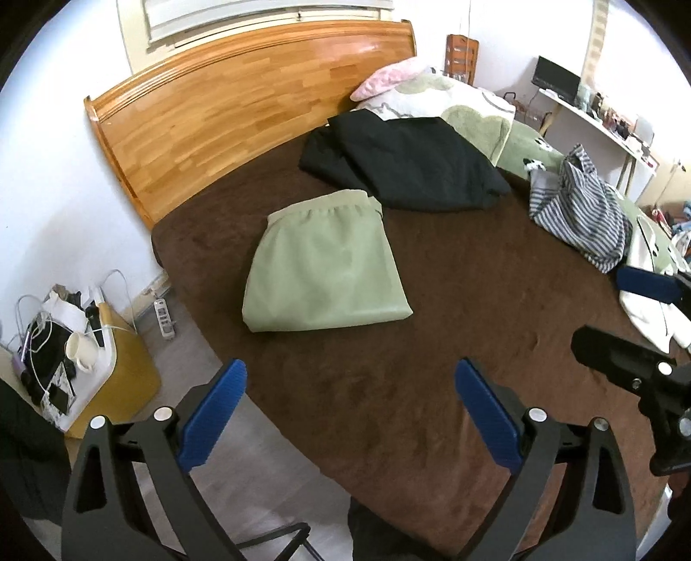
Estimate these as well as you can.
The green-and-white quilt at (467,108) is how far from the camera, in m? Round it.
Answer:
0.66 meters
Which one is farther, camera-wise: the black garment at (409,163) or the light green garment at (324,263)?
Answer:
the black garment
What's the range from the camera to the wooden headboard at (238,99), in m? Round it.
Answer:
0.63 meters
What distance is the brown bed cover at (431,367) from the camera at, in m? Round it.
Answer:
0.44 meters
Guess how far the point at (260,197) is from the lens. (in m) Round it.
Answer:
0.68 meters
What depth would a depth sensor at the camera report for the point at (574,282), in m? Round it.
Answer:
0.54 meters
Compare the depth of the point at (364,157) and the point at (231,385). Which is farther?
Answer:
the point at (364,157)
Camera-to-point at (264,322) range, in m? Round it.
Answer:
0.43 meters
